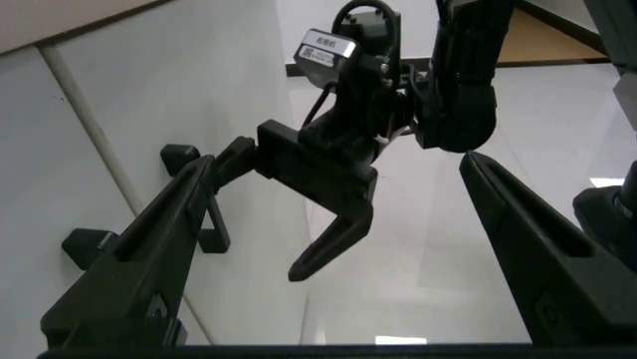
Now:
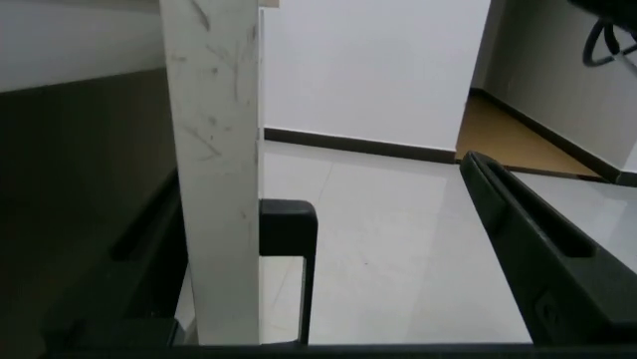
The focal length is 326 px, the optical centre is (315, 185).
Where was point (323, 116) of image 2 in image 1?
hidden
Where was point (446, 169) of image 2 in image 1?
hidden
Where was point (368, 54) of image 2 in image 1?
out of view
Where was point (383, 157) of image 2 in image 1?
hidden
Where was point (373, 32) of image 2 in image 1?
out of view
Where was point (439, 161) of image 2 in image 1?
hidden
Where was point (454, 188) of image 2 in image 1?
hidden
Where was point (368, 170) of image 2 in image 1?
hidden
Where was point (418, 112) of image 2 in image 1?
[417, 21]
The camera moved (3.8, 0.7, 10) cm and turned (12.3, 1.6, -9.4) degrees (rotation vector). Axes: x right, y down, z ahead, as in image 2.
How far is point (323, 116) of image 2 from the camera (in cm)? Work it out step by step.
Same point in image 1: hidden, so can't triangulate
Depth ≈ 172.8 cm
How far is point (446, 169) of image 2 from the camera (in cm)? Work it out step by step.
Same point in image 1: hidden, so can't triangulate
Depth ≈ 173.1 cm
